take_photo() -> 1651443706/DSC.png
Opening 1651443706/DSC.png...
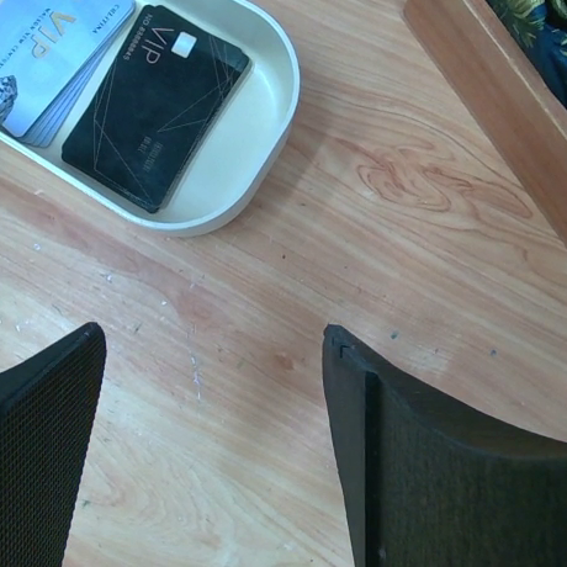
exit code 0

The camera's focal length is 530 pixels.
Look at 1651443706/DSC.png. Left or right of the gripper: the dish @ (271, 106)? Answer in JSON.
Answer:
{"answer": "right"}
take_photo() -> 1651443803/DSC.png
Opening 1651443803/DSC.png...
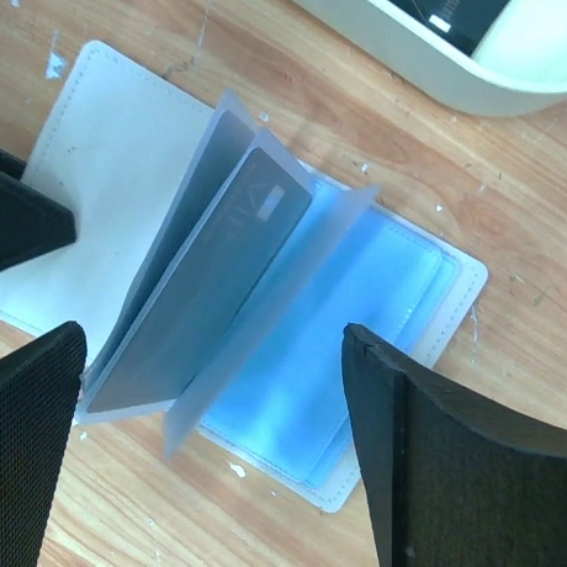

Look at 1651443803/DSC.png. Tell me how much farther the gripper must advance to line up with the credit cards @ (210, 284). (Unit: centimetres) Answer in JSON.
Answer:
{"answer_cm": 1.5}
